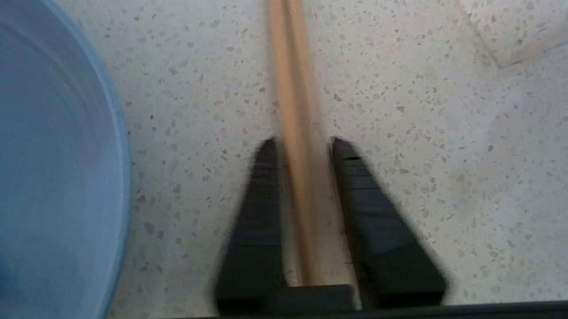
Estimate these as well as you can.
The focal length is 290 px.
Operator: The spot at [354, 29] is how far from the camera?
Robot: 13.9 centimeters
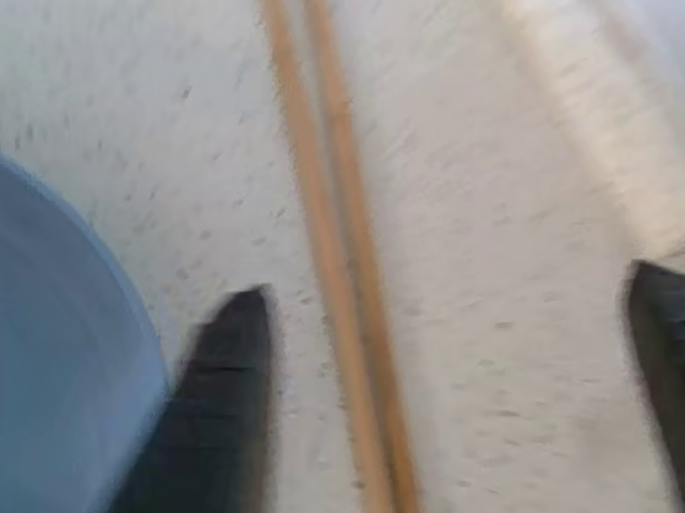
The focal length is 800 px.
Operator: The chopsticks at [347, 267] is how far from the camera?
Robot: 26.6 centimeters
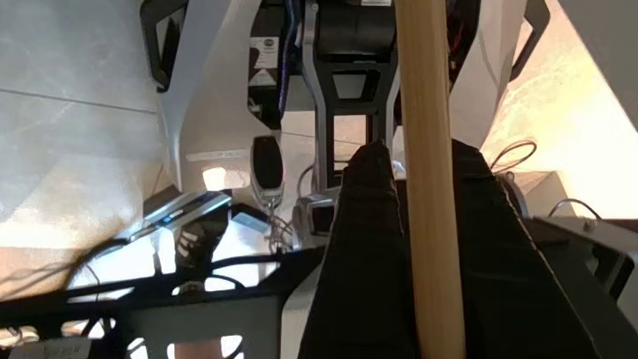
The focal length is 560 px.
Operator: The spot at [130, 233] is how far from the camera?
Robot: 145.2 centimeters
